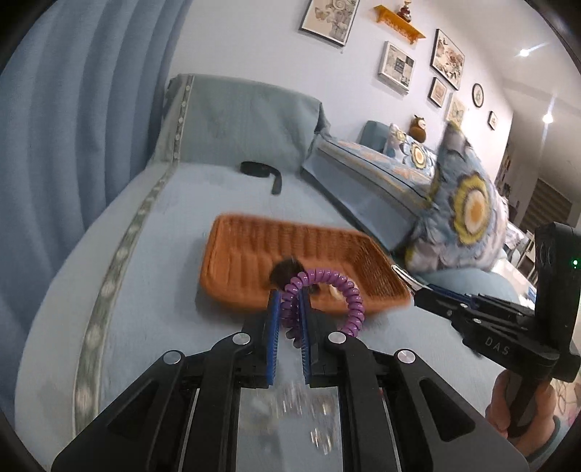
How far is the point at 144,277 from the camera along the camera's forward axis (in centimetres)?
27.3

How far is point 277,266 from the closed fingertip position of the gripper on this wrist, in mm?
153

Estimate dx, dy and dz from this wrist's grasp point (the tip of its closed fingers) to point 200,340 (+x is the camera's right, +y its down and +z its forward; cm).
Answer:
(-10.2, 8.0, 9.2)

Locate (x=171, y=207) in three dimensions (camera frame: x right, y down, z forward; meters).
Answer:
(-0.285, -0.078, 0.478)

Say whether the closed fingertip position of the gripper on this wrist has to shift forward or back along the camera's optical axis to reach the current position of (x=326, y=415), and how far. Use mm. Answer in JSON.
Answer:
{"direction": "forward", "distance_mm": 46}

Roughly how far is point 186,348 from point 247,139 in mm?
961

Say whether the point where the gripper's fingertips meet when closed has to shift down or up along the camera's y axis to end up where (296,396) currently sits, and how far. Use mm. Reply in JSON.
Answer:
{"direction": "down", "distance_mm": 128}

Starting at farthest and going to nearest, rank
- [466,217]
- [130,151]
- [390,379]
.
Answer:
[130,151]
[466,217]
[390,379]

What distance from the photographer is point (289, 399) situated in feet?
0.616

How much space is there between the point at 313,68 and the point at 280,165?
0.653m

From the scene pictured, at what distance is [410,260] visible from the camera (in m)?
0.479

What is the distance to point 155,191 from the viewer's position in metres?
0.550

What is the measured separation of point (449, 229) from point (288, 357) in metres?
0.436

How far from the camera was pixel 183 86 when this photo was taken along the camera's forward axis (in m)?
0.771

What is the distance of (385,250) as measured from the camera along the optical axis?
0.574m

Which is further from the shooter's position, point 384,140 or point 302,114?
point 384,140

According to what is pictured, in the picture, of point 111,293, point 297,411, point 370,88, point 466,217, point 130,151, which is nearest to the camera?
point 297,411

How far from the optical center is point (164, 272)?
0.969 feet

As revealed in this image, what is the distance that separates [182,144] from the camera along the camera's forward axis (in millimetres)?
862

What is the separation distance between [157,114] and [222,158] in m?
0.428

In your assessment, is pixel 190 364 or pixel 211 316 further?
pixel 211 316

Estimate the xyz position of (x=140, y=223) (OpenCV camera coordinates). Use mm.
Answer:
(-312, -36, 390)

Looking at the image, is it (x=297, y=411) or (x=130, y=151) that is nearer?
(x=297, y=411)

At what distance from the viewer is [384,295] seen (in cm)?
32.4

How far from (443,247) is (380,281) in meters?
0.225

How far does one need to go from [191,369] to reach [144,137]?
1075mm

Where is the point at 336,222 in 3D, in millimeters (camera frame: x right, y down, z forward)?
(140, -55, 661)
